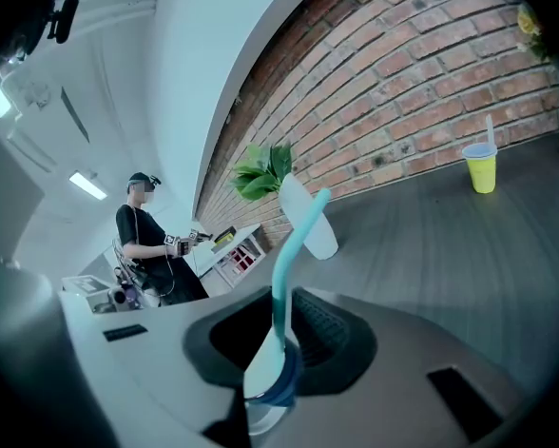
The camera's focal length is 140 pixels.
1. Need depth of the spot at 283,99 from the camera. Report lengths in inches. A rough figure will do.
around 18 in
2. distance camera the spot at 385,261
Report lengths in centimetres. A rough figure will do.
around 21 cm
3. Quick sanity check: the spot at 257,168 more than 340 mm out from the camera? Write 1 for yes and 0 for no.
0
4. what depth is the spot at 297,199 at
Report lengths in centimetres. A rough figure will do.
around 28 cm
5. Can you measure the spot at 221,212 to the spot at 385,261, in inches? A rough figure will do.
around 73 in
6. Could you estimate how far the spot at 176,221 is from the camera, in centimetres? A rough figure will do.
around 325 cm
